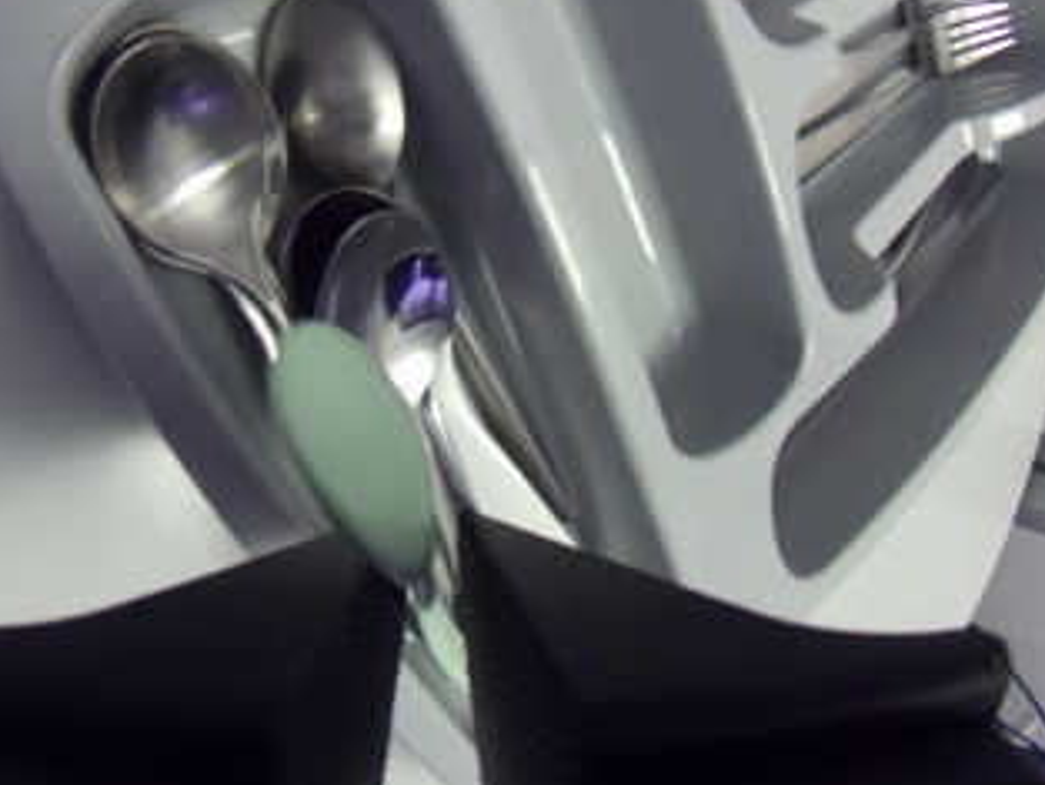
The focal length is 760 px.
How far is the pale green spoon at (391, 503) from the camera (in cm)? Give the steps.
Real span ~ 1.2 cm
Edges: (343, 534), (431, 478)
Span in the image = sqrt((431 - 343)**2 + (534 - 478)**2) = 104 px
Distance from the camera = focal length * real span / span in the image = 760 * 1.2 / 104 = 8.8 cm
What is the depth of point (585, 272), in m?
0.126
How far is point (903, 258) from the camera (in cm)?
23.9
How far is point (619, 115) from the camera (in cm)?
15.5
